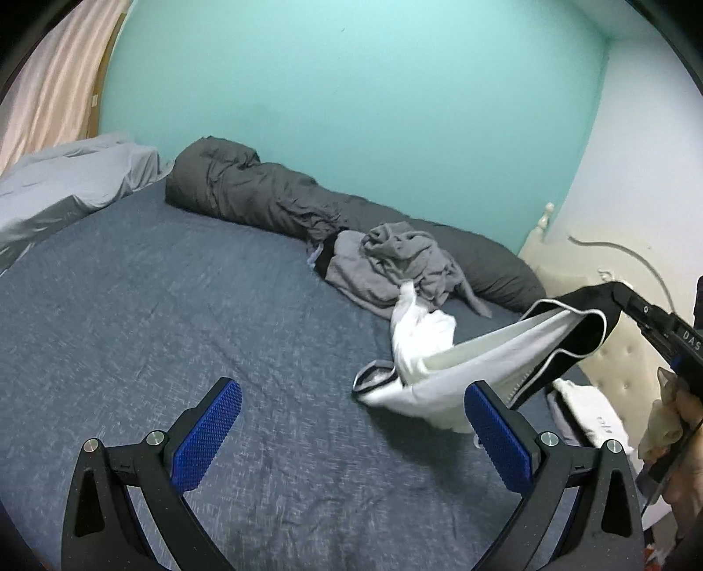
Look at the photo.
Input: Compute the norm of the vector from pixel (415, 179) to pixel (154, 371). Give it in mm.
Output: Straight line: 1257 millimeters.
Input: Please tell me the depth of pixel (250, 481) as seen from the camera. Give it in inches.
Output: I'd say 11.3 inches.
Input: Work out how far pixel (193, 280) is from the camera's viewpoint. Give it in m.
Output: About 0.559 meters from the camera.
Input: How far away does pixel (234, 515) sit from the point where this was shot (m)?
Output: Approximately 0.234 meters.
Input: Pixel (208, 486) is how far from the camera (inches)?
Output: Estimated at 9.9 inches.
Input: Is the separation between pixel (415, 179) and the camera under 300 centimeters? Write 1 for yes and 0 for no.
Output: 1
